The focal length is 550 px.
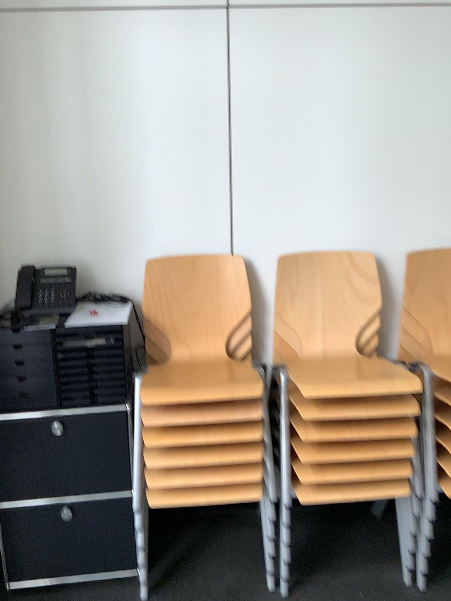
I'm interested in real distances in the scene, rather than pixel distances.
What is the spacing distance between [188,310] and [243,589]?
109 centimetres

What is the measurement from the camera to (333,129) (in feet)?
7.05

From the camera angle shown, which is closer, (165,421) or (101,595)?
(165,421)

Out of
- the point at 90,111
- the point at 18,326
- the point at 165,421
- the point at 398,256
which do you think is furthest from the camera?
the point at 398,256

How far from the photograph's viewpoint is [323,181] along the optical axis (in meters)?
2.20

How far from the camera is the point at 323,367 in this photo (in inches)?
82.8

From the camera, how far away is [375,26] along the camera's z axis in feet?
6.77

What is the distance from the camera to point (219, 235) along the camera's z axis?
225 cm

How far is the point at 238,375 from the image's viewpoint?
2.07 metres

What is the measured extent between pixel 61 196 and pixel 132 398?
84 cm

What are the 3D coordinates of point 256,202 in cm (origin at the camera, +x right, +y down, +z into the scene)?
(12, -40, 221)

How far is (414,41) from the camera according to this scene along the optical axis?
6.81 ft

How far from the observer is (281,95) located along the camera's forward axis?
2118 millimetres

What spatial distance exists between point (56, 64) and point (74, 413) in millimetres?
1300

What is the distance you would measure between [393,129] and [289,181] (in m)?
0.45

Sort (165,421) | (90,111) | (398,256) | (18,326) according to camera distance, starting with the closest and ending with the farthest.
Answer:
1. (165,421)
2. (18,326)
3. (90,111)
4. (398,256)

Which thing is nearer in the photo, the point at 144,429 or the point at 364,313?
the point at 144,429

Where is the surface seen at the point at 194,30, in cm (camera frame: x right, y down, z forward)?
(-12, -101, 206)

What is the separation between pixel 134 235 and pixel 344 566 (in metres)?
1.58

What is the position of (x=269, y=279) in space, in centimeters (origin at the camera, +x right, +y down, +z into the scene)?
(18, -9, 226)

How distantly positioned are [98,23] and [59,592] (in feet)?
7.10

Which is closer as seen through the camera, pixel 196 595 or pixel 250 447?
pixel 250 447

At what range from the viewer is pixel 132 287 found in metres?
2.28
